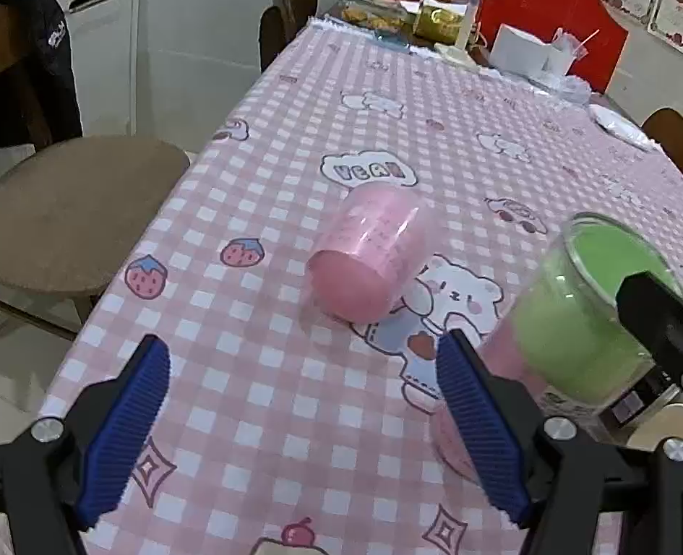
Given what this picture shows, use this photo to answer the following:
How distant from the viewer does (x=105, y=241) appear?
0.648 meters

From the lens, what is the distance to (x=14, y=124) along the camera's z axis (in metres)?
0.733

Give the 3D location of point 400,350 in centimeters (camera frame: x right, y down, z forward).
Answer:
(3.6, 4.4, 26.6)

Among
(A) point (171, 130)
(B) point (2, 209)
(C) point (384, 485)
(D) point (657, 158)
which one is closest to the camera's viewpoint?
(C) point (384, 485)

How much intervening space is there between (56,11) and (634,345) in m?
0.975

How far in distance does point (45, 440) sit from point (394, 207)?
0.753 ft

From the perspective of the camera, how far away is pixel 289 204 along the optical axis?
33.6cm

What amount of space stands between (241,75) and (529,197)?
3.889ft

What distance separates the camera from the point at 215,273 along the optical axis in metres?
0.269

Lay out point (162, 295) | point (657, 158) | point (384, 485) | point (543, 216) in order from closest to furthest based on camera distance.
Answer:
point (384, 485)
point (162, 295)
point (543, 216)
point (657, 158)

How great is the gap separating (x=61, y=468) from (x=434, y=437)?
20.0 cm

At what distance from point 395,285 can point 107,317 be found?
162 mm

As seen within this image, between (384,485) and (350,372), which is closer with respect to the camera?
(384,485)

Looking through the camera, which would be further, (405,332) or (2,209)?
(2,209)

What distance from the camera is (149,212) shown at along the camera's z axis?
722 mm

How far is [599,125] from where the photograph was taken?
75.4cm

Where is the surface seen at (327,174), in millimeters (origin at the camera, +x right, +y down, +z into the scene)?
(-12, -88, 376)

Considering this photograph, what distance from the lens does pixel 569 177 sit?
1.700 ft

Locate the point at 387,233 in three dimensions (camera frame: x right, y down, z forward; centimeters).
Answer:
(2.6, -2.4, 25.1)

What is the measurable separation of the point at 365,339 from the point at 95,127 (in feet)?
4.479

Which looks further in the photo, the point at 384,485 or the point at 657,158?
the point at 657,158

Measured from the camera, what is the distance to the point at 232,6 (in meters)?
1.170

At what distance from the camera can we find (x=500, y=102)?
0.653 m
